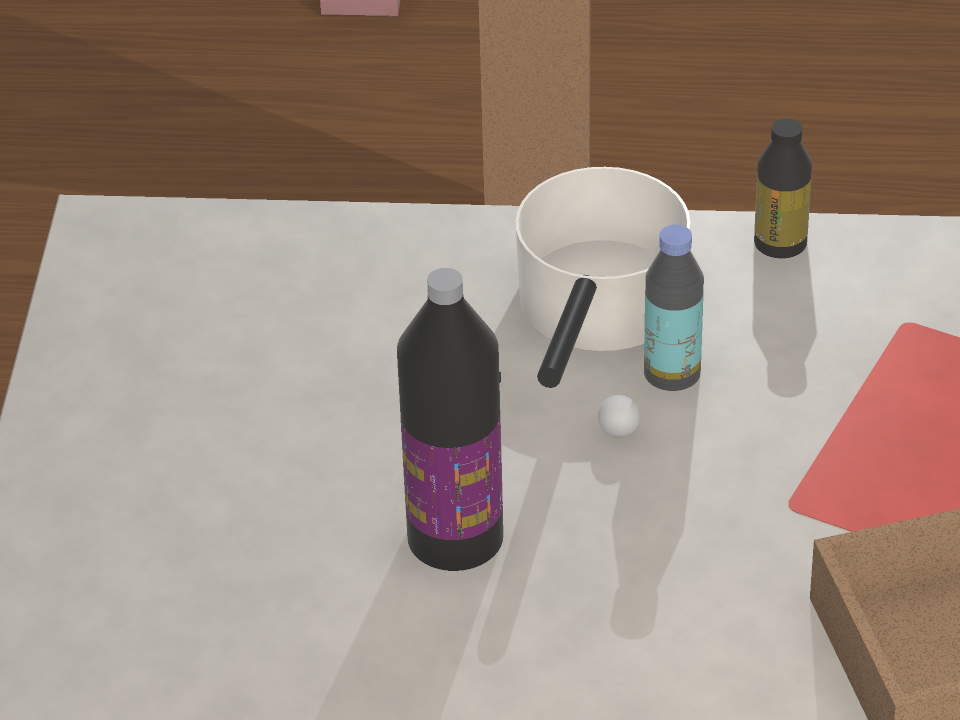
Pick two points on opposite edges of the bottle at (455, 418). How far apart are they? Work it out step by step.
Real span ~ 8.6 cm
Edge pixels: (401, 420), (500, 418)
Span in the image = sqrt((500 - 401)**2 + (420 - 418)**2) = 99 px
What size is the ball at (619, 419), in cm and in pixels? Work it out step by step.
Real span ~ 3.8 cm
Edge pixels: (619, 395), (619, 436)
Span in the image = 436 - 395 = 41 px
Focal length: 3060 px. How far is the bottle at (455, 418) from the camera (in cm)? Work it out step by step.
Distance = focal length * real span / span in the image = 3060 * 8.6 / 99 = 265.8 cm
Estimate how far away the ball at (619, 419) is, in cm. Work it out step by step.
Distance = focal length * real span / span in the image = 3060 * 3.8 / 41 = 283.6 cm
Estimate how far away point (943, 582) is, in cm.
273.4
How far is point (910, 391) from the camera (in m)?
2.92
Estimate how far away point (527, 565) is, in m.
2.77
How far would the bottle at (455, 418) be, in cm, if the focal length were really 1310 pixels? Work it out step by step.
Distance = focal length * real span / span in the image = 1310 * 8.6 / 99 = 113.8 cm
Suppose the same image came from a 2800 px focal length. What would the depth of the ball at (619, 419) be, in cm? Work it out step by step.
Distance = focal length * real span / span in the image = 2800 * 3.8 / 41 = 259.5 cm
